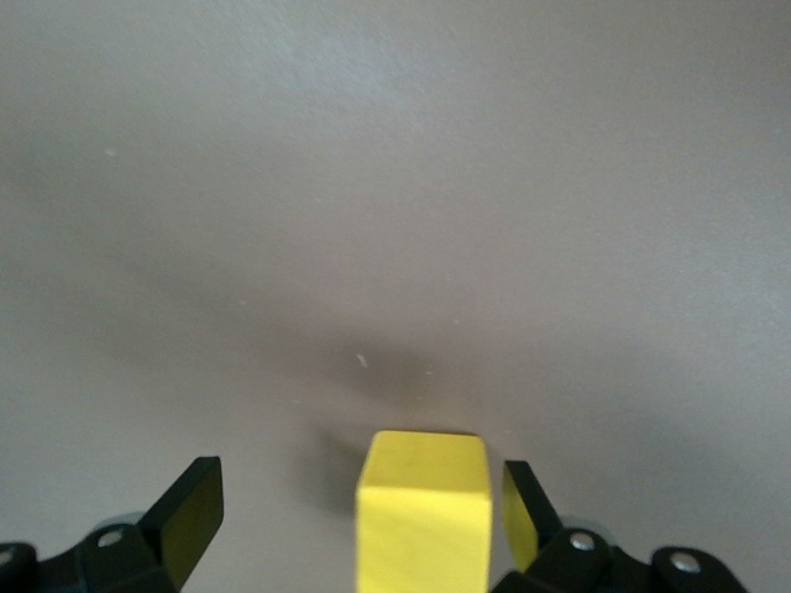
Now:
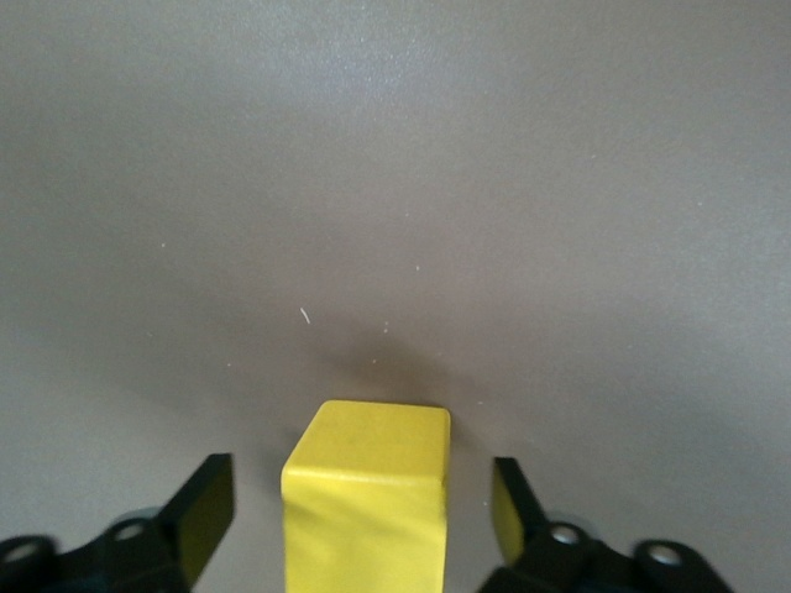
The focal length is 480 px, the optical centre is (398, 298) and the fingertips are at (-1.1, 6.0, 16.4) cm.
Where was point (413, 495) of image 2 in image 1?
[462, 508]
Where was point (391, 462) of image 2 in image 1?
[442, 481]
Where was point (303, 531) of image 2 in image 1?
[374, 540]
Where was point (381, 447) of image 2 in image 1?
[432, 469]
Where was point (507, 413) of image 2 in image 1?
[530, 439]
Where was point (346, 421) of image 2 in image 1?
[401, 448]
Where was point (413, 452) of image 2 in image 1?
[459, 473]
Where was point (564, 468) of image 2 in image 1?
[578, 484]
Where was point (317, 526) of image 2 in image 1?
[385, 535]
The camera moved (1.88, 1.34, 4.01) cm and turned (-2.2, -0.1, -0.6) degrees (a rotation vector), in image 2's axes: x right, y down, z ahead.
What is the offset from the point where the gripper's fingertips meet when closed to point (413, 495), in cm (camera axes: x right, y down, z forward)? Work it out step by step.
Match in image 1: (462, 508)
Lens distortion: small
Corrected for the turn = (462, 508) rotated by (2.2, 0.1, 0.6) degrees = (460, 487)
Parallax in x = 460 - 413 = 47 px
Pixels from centre = 460 - 398 = 62 px
Depth = (focal length * move right - pixels from centre * move ahead) / parallax = (480 * 1.88 - 62 * 4.01) / 47 = (902.4 - 248.62) / 47 = 653.78 / 47 = 13.9 cm
Right of the camera = (x - centre x) * depth / focal length = (413 - 398) * 13.9 / 480 = 0.4 cm
Down from the camera = (y - centre y) * depth / focal length = (495 - 298) * 13.9 / 480 = 5.7 cm
From the fingertips = (right, down, depth) - fingertips = (0.4, 5.7, 13.9) - (-1.1, 6.0, 16.4) = (1.5, -0.3, -2.5) cm
If I closed now, would that point be between the fingertips? yes
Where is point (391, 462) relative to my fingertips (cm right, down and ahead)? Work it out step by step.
Match in image 1: (442, 481)
Lens distortion: small
Corrected for the turn = (442, 481) rotated by (2.2, 0.1, 0.6) degrees = (440, 461)
Parallax in x = 440 - 391 = 49 px
Pixels from centre = 440 - 398 = 42 px
Depth = (focal length * move right - pixels from centre * move ahead) / parallax = (480 * 1.88 - 42 * 4.01) / 49 = (902.4 - 168.42) / 49 = 733.98 / 49 = 15.0 cm
Right of the camera = (x - centre x) * depth / focal length = (391 - 398) * 15.0 / 480 = -0.2 cm
Down from the camera = (y - centre y) * depth / focal length = (462 - 298) * 15.0 / 480 = 5.1 cm
From the fingertips = (right, down, depth) - fingertips = (-0.2, 5.1, 15.0) - (-1.1, 6.0, 16.4) = (0.9, -0.9, -1.4) cm
If I closed now, would that point be between the fingertips? yes
